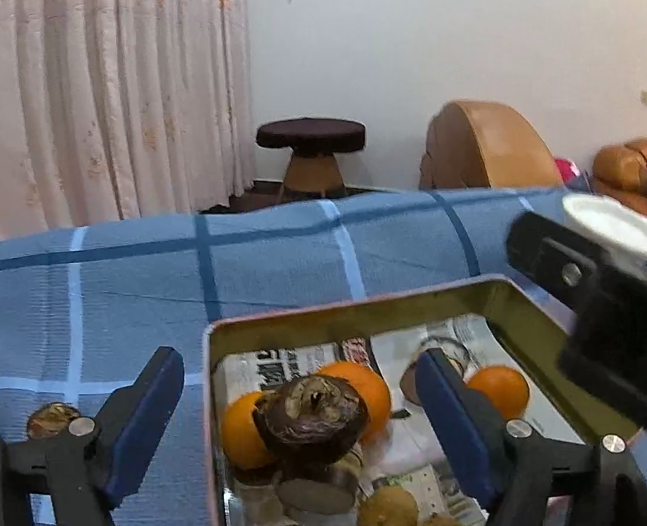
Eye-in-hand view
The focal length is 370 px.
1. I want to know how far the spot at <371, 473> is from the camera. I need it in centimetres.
About 16.1 centimetres.
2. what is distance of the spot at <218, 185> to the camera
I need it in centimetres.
About 214.8 centimetres from the camera.
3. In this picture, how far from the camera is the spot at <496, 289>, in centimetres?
Roughly 23.8 centimetres from the viewpoint.
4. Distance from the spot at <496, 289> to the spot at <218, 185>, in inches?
Somewhere around 83.2 inches.
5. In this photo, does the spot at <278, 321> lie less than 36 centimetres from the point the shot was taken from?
yes
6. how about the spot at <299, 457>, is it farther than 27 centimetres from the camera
no
